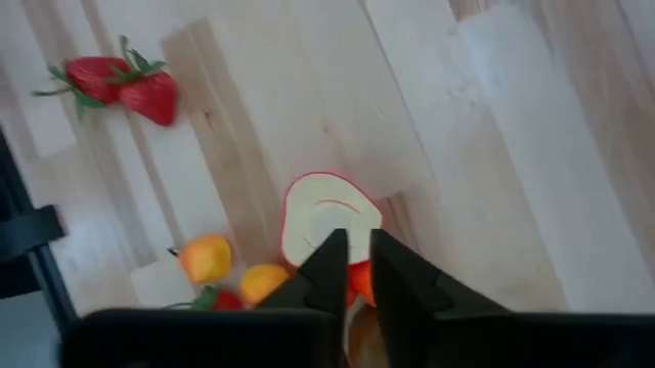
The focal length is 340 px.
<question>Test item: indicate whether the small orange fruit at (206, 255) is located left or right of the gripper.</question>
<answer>Left.</answer>
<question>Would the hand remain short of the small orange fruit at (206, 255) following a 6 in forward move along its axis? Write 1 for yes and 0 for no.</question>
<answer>0</answer>
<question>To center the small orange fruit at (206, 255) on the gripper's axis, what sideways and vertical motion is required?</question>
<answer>3.3 in left / 2.1 in down.</answer>
